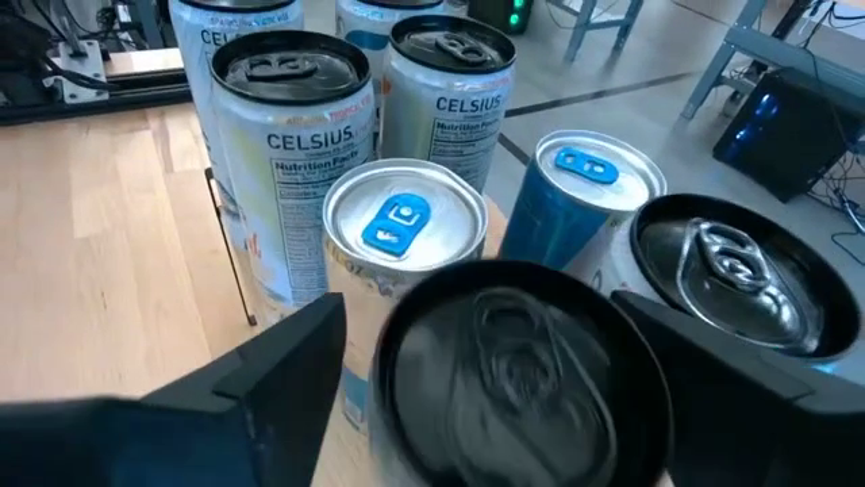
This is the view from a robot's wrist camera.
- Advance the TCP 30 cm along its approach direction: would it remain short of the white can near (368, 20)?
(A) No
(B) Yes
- A
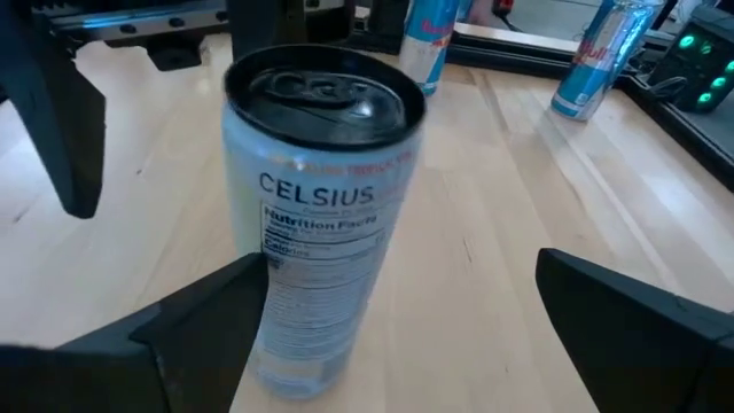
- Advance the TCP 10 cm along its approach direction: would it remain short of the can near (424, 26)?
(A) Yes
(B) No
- A
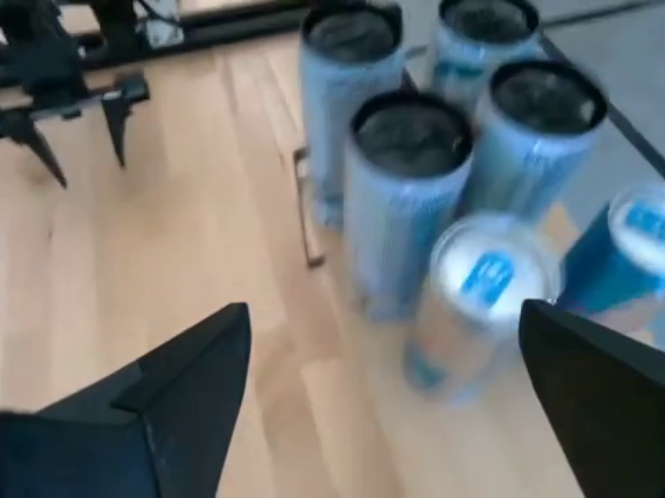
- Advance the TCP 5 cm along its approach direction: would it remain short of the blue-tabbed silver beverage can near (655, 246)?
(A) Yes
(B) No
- A
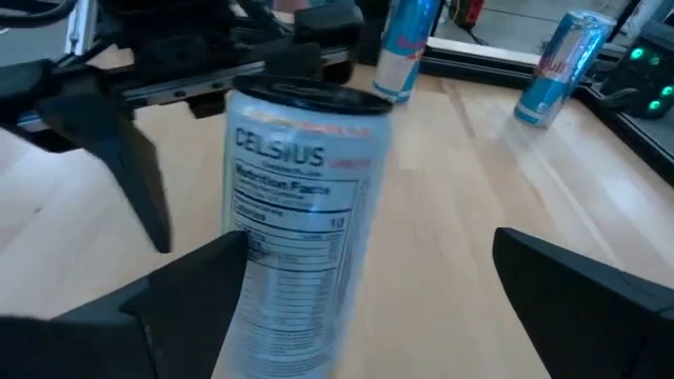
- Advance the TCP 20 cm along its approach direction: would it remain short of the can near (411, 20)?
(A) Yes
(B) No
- A
